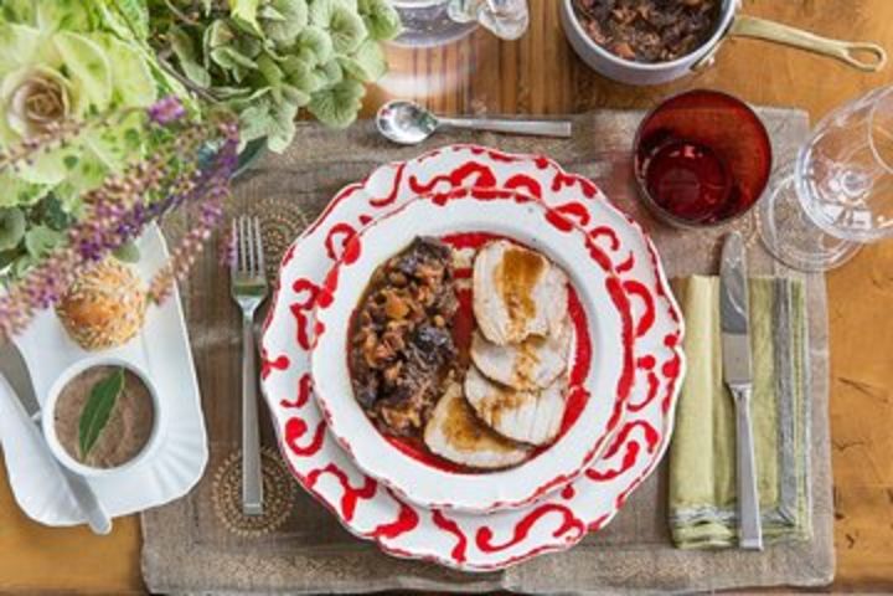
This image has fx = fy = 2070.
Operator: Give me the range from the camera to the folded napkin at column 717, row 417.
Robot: 148.6 cm
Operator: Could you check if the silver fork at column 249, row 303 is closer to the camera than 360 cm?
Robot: yes
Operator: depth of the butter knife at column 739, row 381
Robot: 148.4 cm
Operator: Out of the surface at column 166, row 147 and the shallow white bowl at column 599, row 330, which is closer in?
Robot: the surface at column 166, row 147
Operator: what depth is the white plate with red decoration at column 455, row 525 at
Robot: 144.8 cm
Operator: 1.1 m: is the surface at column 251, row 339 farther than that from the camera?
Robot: yes
